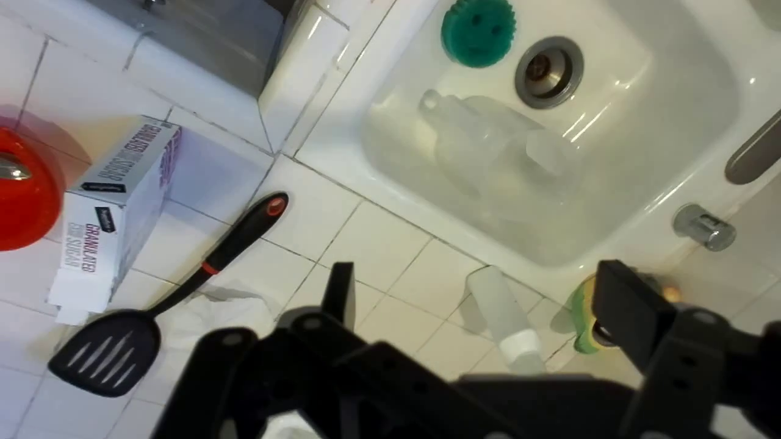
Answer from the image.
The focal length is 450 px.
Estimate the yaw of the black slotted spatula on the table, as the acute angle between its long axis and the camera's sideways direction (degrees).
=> ~38 deg
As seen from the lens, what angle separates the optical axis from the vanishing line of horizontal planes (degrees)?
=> ~57 deg
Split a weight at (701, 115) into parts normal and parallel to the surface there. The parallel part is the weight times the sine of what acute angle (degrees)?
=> ~77 deg
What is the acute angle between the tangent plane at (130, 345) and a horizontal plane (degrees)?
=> ~17 deg
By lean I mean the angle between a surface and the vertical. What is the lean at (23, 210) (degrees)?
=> ~37 deg
